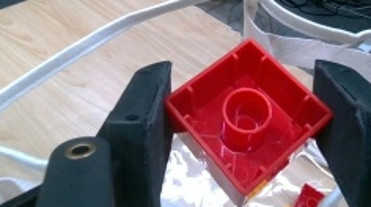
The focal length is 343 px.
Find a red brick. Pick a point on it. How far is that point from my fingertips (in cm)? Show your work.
Where the fingertips would meet: at (241, 82), depth ≈ 11.2 cm
Red brick: at (247, 116), depth ≈ 10.1 cm
Ahead = object depth − fingertip depth = 10.1 − 11.2 = -1.1 cm
Right of the fingertips ≈ 0.1 cm
Down from the fingertips ≈ 0.9 cm
Distance = √(ahead² + right² + down²) = √((-1.1)² + 0.1² + 0.9²) = 1.4 cm
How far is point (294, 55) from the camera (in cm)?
28.7
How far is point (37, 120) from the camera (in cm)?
37.6
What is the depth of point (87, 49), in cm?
22.5
